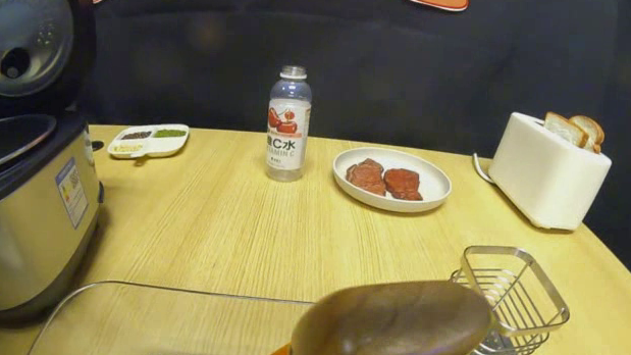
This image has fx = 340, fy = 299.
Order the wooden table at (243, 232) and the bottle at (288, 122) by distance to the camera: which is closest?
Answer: the wooden table
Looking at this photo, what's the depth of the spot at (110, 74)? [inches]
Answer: about 26.7in
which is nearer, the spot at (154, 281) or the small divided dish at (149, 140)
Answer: the spot at (154, 281)
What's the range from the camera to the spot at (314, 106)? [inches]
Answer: about 29.3in
